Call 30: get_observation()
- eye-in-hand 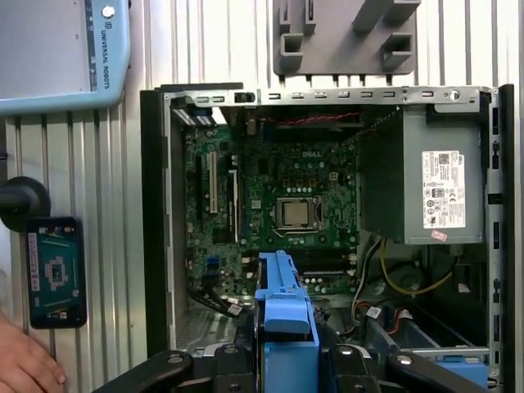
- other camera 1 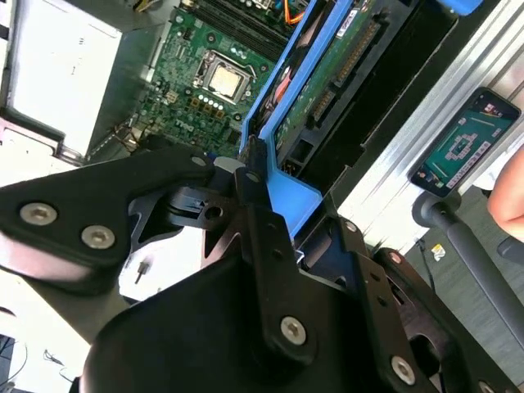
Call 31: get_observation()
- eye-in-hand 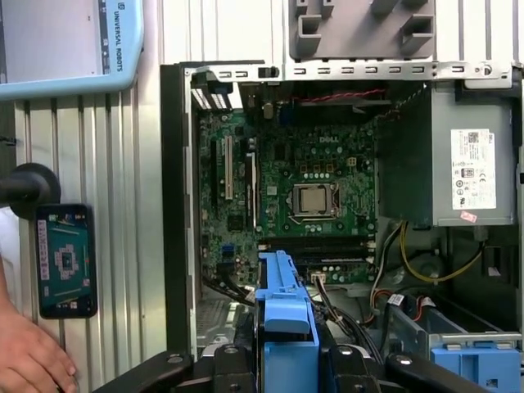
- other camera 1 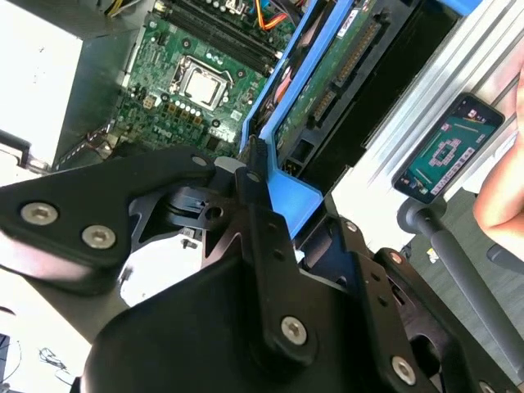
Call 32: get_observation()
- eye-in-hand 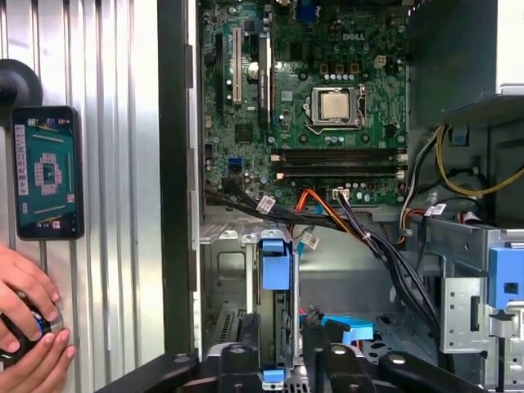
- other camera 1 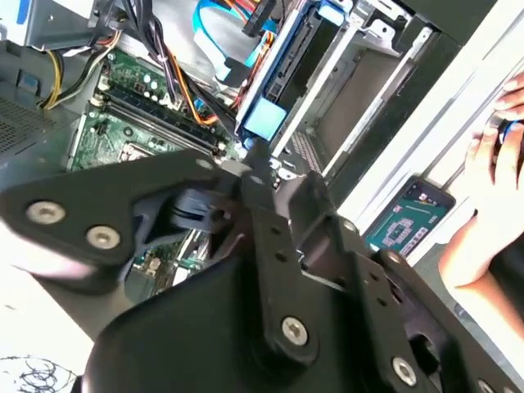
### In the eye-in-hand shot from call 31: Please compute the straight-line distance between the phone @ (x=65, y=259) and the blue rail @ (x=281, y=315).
approx. 44.4 cm

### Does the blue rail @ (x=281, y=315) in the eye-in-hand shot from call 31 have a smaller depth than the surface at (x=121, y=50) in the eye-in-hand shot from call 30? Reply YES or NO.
YES

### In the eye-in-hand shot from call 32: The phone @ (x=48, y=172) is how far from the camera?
approx. 39.7 cm

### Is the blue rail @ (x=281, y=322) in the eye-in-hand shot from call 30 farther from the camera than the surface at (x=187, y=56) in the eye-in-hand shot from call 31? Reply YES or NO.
NO

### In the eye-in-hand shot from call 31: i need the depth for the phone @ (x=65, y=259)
approx. 45.9 cm

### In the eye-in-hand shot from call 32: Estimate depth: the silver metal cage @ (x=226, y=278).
approx. 41.2 cm

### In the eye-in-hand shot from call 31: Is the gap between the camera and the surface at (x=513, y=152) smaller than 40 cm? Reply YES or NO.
YES

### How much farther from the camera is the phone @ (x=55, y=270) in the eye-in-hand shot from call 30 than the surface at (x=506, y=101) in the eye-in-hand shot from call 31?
16.0 cm

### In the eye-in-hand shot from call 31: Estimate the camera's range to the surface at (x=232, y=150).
approx. 45.0 cm

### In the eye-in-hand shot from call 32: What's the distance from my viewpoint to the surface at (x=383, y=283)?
approx. 41.7 cm

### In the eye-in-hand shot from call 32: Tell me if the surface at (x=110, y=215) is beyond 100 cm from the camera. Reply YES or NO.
NO

